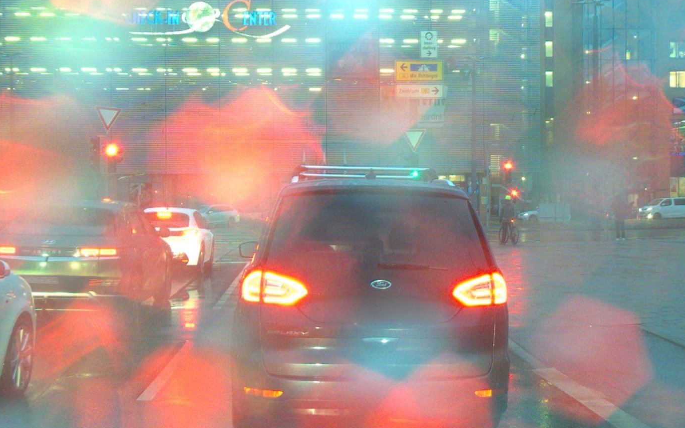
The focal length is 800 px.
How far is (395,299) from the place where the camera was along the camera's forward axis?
475 centimetres

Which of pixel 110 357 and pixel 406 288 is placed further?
pixel 110 357

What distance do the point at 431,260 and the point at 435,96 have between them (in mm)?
22849

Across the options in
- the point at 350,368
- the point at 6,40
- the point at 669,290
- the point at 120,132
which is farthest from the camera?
the point at 6,40

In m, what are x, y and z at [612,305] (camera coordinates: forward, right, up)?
(11.80, 3.99, -1.28)

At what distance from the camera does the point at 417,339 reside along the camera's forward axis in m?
4.71

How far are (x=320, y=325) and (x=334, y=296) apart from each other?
0.18 metres

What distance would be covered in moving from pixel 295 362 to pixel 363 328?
439mm

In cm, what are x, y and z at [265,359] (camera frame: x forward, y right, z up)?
(466, -44, -80)

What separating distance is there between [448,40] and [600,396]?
70.1 ft

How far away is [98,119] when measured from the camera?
25592mm

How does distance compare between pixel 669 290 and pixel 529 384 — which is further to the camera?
pixel 669 290

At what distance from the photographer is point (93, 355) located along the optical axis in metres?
9.79

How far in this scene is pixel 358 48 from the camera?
88.6ft

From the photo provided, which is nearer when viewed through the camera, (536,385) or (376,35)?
(536,385)

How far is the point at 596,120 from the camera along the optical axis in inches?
1755

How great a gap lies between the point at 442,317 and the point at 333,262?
2.35 feet

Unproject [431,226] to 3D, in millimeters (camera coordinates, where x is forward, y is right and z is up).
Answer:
(4754, 531, -70)

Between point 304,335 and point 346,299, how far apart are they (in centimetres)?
32

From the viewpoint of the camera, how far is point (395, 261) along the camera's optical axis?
187 inches

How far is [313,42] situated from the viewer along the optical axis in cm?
2690

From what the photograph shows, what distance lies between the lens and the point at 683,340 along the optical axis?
9055mm

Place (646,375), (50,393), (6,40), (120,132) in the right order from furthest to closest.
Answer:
(6,40) > (120,132) > (50,393) > (646,375)
